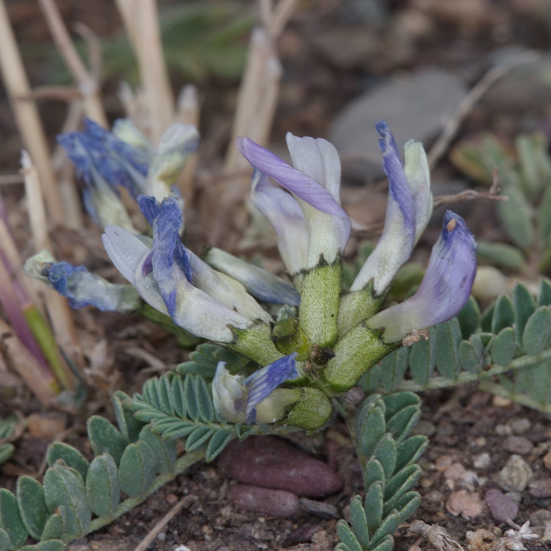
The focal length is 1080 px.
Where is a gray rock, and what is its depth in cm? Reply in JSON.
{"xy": [400, 114], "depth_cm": 21.8}
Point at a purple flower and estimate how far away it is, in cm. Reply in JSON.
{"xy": [306, 193], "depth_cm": 11.8}
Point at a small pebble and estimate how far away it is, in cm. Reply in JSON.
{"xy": [277, 467], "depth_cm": 12.9}
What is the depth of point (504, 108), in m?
0.22
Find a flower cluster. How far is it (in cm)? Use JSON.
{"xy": [246, 290], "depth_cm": 12.7}
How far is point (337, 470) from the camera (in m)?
0.13
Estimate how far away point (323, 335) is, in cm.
12.0
